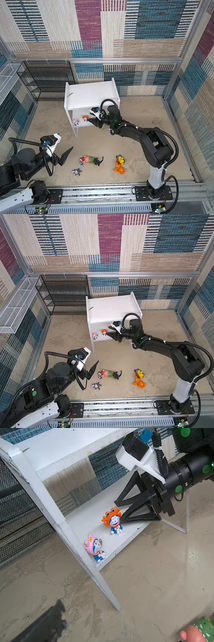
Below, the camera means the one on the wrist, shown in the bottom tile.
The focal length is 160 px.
Operator: Give the depth of the pink-hooded figurine @ (94, 545) relative to the camera. No need to be exact.
Robot: 11 inches
Operator: Tell me how far into the scene the orange-hooded figurine @ (113, 519) sits, measured from the camera. No need to be exact.
Robot: 12 inches
Operator: What's the camera depth reading for the spot at (168, 485)? No need to be exact.
Robot: 10 inches
Operator: what depth is the spot at (207, 623) at
No need to be exact.
Robot: 11 inches
Operator: Tell me how far into the scene the spot at (171, 592) sits, measured from the camera. No need to be exact.
Robot: 15 inches
Operator: Could you tell me how far apart the pink-hooded figurine @ (94, 545) and the spot at (207, 623) really are? No need to be exact.
Robot: 10 inches
